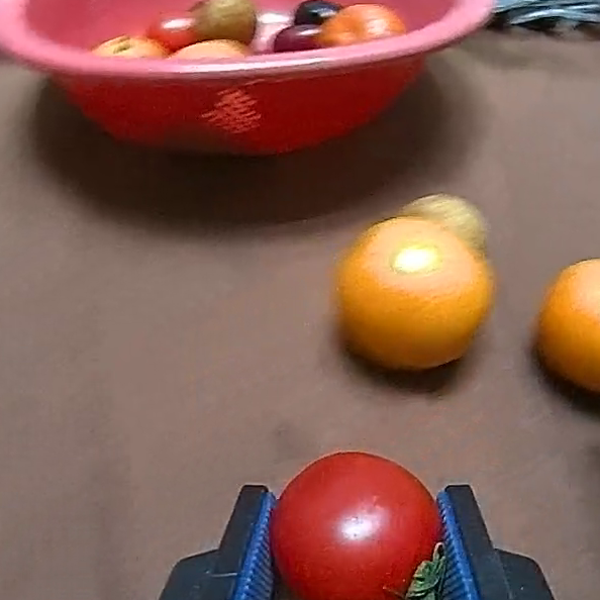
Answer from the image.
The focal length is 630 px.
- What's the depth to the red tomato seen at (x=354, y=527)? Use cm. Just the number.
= 10.2
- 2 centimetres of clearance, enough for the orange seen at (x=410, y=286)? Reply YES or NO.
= NO
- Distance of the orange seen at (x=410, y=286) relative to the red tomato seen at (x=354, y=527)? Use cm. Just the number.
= 6.2
